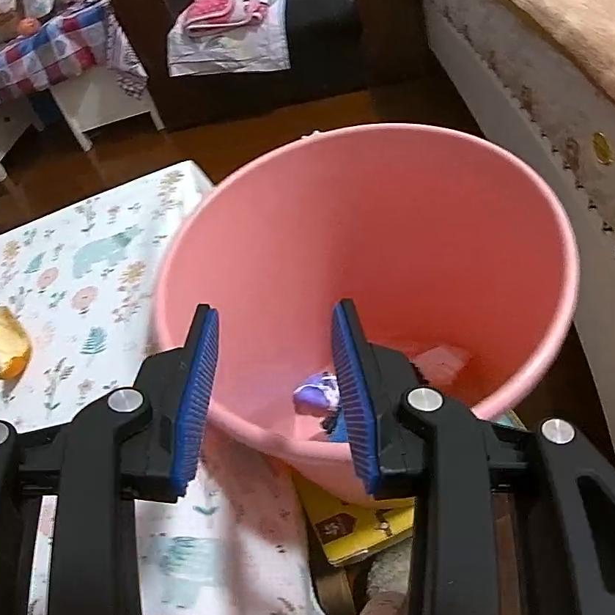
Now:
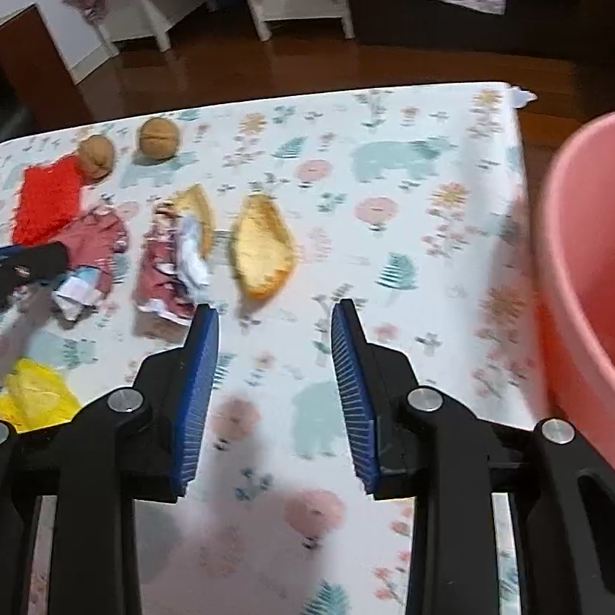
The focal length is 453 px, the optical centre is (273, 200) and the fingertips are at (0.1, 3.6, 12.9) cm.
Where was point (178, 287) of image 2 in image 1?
out of view
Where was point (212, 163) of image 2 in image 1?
out of view
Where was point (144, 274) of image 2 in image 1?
out of view
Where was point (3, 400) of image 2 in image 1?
out of view
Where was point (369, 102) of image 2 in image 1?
[84, 211]
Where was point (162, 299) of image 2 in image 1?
out of view
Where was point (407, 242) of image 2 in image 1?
[102, 317]
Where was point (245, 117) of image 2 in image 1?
[6, 246]
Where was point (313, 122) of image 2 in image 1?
[49, 238]
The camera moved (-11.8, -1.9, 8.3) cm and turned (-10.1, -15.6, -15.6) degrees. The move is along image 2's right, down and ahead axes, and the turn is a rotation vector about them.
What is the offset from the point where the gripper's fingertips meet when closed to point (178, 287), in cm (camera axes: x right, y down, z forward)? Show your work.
In image 1: out of view, so can't triangulate
Estimated depth: about 21.9 cm
Right of the camera: about -4.8 cm
Down from the camera: about 4.3 cm
From the fingertips = (right, down, depth) - fingertips = (-4.8, 4.3, 21.9) - (0.1, 3.6, 12.9) = (-4.9, 0.7, 9.0) cm
If I closed now, would that point be between the fingertips? no
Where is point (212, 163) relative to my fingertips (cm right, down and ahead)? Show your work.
In image 1: out of view, so can't triangulate
Estimated depth: about 33.2 cm
Right of the camera = (x - centre x) * depth / focal length = (212 - 273) * 33.2 / 453 = -4.5 cm
Down from the camera = (y - centre y) * depth / focal length = (163 - 200) * 33.2 / 453 = -2.7 cm
From the fingertips = (right, down, depth) - fingertips = (-4.5, -2.7, 33.2) - (0.1, 3.6, 12.9) = (-4.6, -6.3, 20.3) cm
If I closed now, would that point be between the fingertips? no
